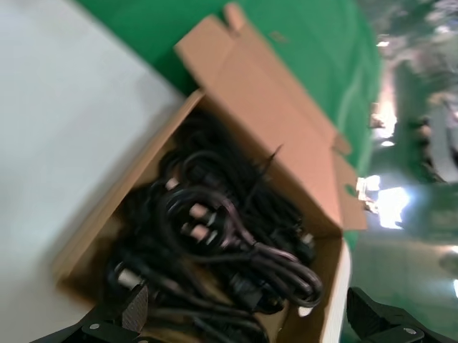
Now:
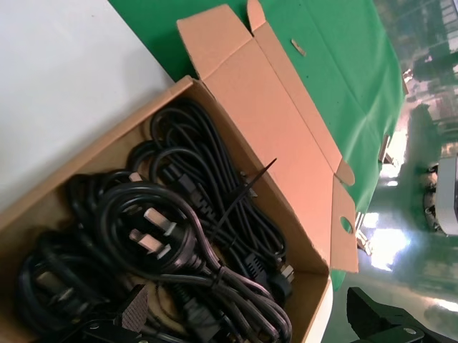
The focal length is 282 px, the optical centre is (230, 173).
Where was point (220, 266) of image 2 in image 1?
[254, 242]
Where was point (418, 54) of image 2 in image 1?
[390, 10]
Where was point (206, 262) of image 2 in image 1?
[243, 241]
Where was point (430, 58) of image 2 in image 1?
[403, 12]
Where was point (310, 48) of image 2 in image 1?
[290, 36]
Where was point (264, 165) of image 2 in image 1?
[271, 152]
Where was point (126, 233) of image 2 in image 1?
[177, 228]
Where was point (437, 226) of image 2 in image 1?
[436, 176]
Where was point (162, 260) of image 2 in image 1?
[210, 245]
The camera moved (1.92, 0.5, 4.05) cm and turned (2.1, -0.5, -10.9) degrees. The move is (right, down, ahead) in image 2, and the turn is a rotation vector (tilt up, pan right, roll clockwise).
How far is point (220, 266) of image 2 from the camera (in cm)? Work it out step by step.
Same point in image 1: (254, 242)
Lens distortion: small
With the camera's turn undone = (254, 242) rotated by (-2.1, 0.5, 10.9) degrees = (242, 257)
Disparity in x = 242 - 220 = 22 px
Pixels from centre = 242 - 230 = 12 px
Depth = (focal length · move right - pixels from centre · move ahead) / disparity = (282 · 1.92 - 12 · 4.05) / 22 = (541.44 - 48.6) / 22 = 492.84 / 22 = 22.4 cm
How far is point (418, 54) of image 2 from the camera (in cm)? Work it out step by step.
Same point in image 1: (390, 10)
Lens distortion: small
With the camera's turn undone = (390, 10) rotated by (-2.1, 0.5, 10.9) degrees = (417, 55)
Disparity in x = 417 - 418 = -1 px, too small to triangulate
Depth by eye ≈ 341.9 cm
